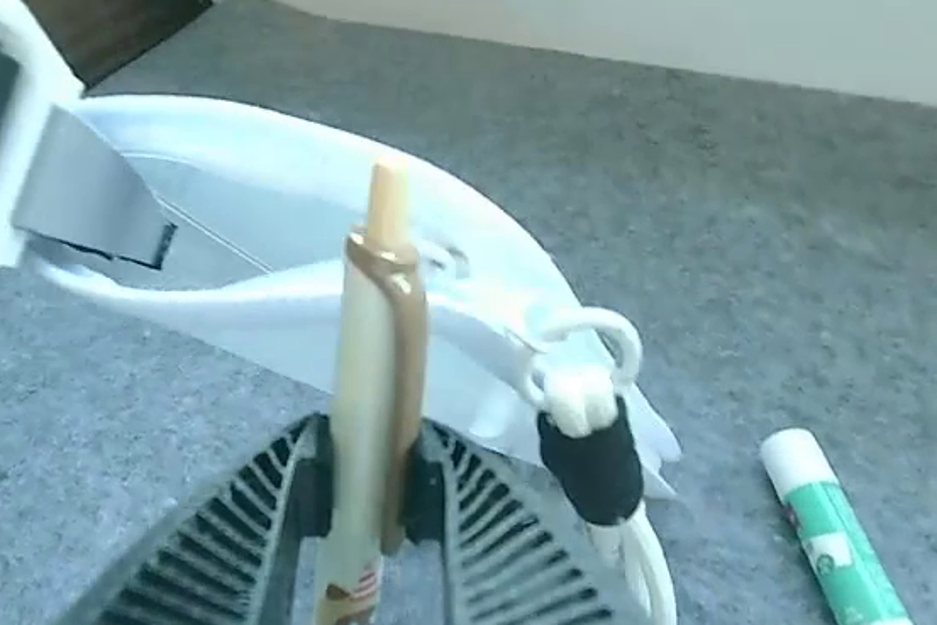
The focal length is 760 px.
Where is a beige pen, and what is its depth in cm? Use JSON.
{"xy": [371, 393], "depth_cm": 12.2}
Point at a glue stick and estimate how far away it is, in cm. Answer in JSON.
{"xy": [836, 553], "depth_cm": 24.8}
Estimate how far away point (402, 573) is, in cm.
29.4
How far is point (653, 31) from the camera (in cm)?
49.7
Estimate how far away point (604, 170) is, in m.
0.445
